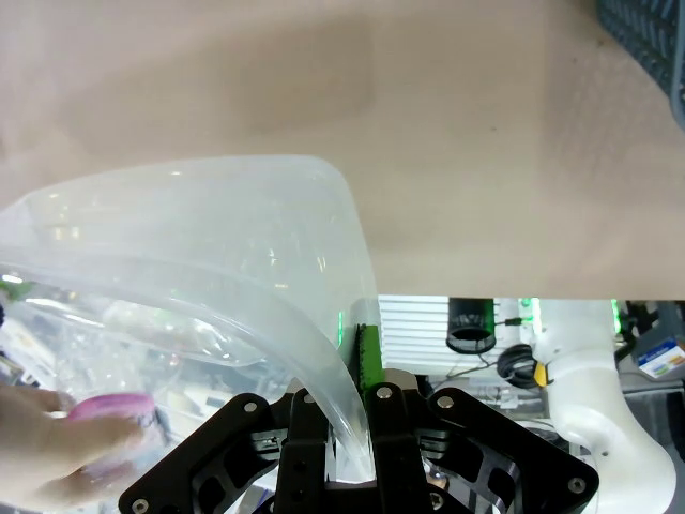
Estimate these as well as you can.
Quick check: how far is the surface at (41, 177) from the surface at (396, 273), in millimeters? roughly 487 mm
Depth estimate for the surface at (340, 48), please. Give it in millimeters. roughly 249 mm
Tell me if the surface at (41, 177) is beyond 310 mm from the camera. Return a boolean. true
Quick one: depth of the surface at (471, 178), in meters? roughly 0.312 m
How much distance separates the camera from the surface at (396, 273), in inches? roughly 16.6 in
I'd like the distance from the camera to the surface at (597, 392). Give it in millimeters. roughly 408 mm
